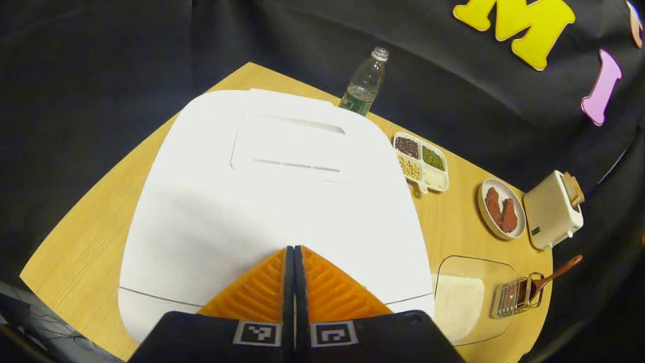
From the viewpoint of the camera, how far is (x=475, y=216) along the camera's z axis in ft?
1.588

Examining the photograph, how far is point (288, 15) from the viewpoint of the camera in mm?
498

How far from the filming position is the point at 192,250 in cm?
13.7

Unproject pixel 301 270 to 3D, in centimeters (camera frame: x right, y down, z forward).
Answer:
(-1.0, 5.4, 12.7)

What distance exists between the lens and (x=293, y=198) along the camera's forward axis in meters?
0.182

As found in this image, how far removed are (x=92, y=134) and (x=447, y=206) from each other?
0.904 meters

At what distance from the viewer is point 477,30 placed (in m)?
0.436

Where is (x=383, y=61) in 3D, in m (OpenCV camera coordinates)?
(0.107, -0.222, 0.372)

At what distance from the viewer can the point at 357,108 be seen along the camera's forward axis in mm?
446

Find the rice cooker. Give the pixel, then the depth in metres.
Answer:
[272,191], 0.180 metres

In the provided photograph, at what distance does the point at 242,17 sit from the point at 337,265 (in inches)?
26.90

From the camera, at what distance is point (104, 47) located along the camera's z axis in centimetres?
34.6

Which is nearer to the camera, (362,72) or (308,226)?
(308,226)

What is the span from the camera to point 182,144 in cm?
17.3

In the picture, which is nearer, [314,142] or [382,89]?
[314,142]

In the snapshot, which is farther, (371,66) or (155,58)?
(155,58)

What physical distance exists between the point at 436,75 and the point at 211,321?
696mm

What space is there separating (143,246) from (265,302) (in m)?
0.089
